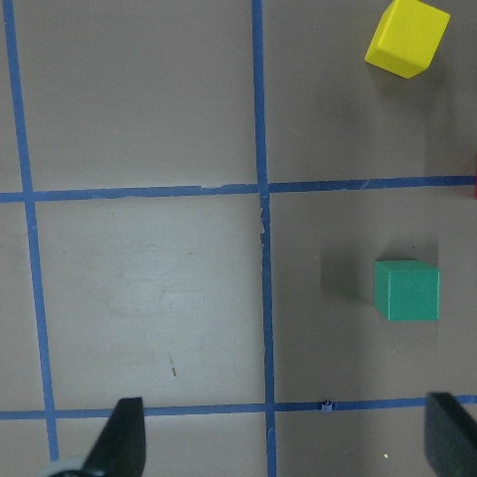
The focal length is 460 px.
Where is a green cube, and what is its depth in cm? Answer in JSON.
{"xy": [406, 283], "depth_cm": 43.2}
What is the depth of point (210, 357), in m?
0.495
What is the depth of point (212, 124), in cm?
45.8
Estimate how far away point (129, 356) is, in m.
0.495
